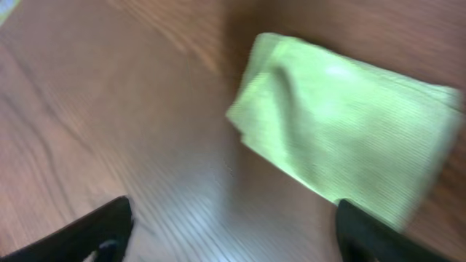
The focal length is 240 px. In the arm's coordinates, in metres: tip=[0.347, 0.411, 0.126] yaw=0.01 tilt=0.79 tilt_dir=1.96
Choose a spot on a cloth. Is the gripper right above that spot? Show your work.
Cloth: at (352, 124)
Going straight down, the gripper lands at: (282, 208)
Error right in the picture ~ 0.064 m
Error up in the picture ~ 0.065 m
Picture right, in the arm's axes = (cos(yaw), sin(yaw)) = (cos(0.01), sin(0.01)) = (1.000, 0.010)
Picture up, in the arm's axes = (-sin(yaw), cos(yaw)) = (-0.010, 1.000)
Move = error right * picture right + error up * picture up = 0.064 * (1.000, 0.010) + 0.065 * (-0.010, 1.000) = (0.063, 0.066) m
Goal = tip + move = (0.347, 0.411) + (0.063, 0.066) = (0.410, 0.477) m
Length of the move = sqrt(0.063**2 + 0.066**2) = 0.091 m
Lined up (within 0.02 m)? 0.091 >= 0.02, so no
